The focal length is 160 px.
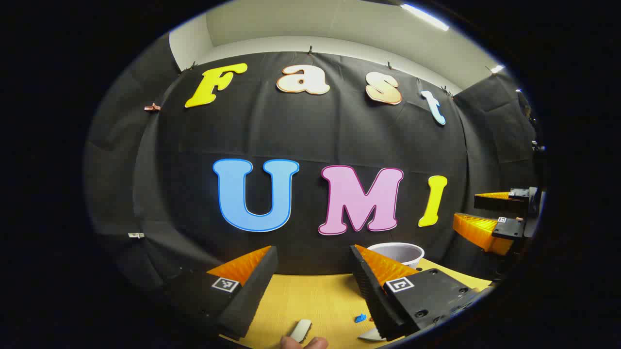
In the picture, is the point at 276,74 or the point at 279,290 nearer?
the point at 279,290

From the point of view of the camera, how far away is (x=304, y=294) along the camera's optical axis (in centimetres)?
45.4

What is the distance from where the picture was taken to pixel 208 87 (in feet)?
1.818

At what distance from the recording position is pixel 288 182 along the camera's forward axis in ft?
1.838

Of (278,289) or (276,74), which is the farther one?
(276,74)

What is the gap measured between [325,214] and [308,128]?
39.1 cm

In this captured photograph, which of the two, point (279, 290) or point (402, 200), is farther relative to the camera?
point (402, 200)

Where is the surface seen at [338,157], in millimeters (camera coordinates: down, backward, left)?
(-87, -589, -111)

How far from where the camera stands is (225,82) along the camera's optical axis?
567 millimetres

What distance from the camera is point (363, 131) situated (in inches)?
23.57

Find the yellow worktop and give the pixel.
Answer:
(315, 295)

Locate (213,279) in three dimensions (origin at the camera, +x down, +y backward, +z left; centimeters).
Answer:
(7.3, -6.2, 6.1)

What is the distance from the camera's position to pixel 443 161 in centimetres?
61.5

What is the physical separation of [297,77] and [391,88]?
51.7 centimetres

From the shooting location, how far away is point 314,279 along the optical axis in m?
0.581

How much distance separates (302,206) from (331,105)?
48.8 centimetres

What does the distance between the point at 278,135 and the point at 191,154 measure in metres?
0.401

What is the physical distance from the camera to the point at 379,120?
606 mm
